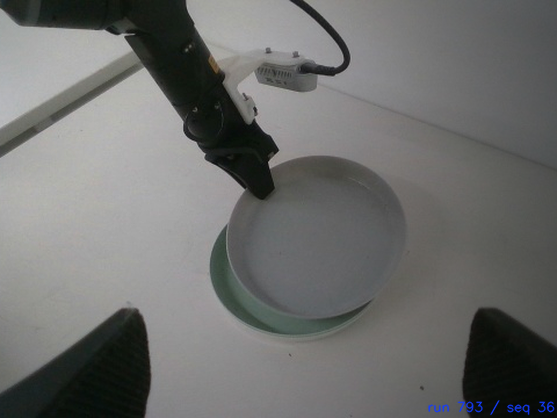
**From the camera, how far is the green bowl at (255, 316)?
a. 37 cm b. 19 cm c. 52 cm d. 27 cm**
c

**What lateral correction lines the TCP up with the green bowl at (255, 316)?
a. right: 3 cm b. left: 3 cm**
b

